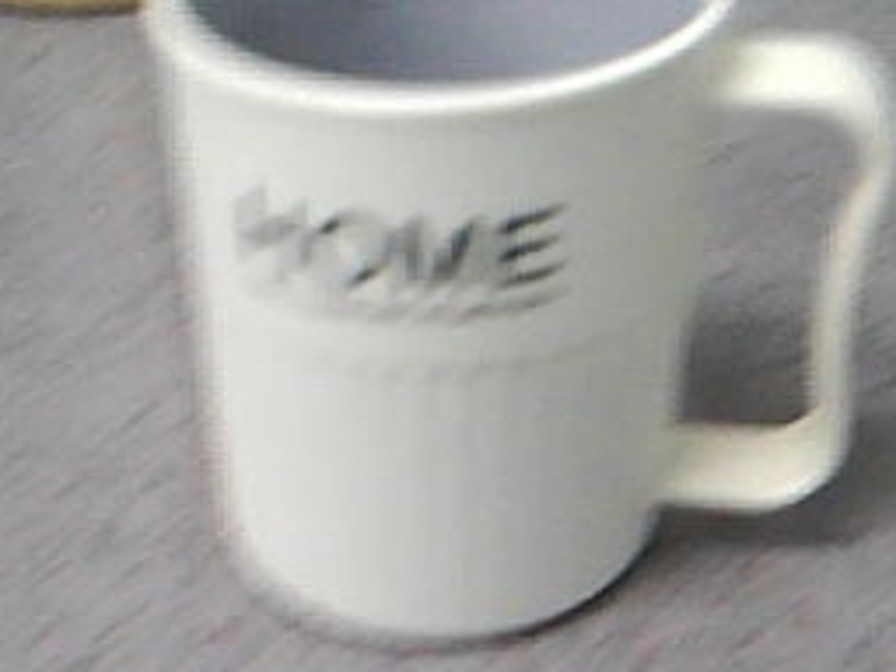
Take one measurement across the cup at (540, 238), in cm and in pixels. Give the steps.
Actual size ≈ 10.4 cm
Edges: (191, 294), (889, 183)
Size in pixels = √((889 - 191)² + (294 - 183)²) = 707 px
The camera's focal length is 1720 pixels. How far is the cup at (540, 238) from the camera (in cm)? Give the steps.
Depth = focal length × actual size / size in pixels = 1720 × 10.4 / 707 = 25.3 cm
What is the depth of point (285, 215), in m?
0.23
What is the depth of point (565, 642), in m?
0.28
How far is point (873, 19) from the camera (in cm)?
46.6
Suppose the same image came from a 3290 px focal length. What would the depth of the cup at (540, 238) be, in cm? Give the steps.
Depth = focal length × actual size / size in pixels = 3290 × 10.4 / 707 = 48.4 cm
